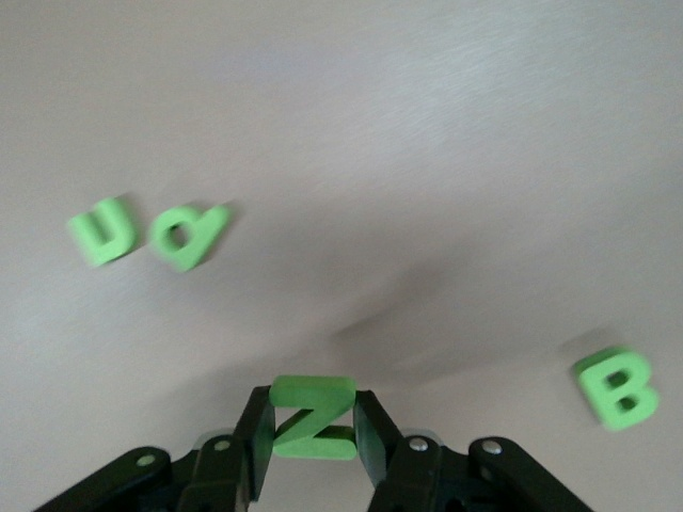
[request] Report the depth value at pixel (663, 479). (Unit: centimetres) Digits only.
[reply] 18.1
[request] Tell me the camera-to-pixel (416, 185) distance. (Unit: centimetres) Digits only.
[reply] 16.7
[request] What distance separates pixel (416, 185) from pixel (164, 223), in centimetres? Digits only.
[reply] 10.7
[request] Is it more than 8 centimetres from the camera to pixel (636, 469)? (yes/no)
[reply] Yes.
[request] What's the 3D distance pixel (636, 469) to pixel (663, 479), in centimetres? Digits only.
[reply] 1.2
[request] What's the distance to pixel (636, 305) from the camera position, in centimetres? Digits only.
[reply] 16.7
